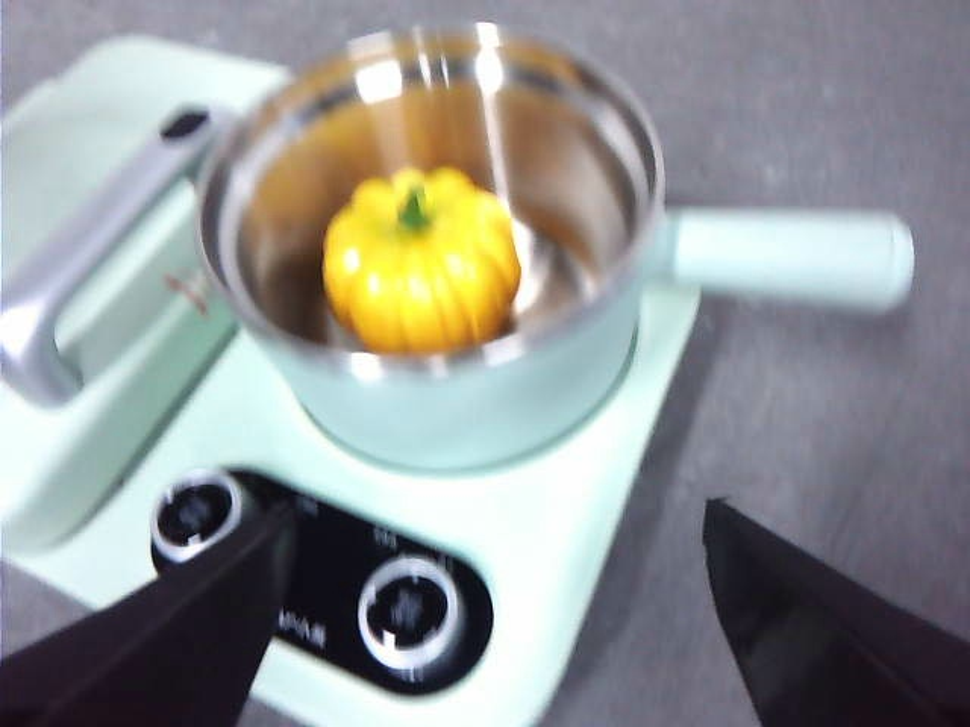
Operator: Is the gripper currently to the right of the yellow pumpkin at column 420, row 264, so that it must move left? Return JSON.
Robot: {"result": true}
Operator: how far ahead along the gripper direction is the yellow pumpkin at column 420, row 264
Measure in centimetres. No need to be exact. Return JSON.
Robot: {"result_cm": 14}
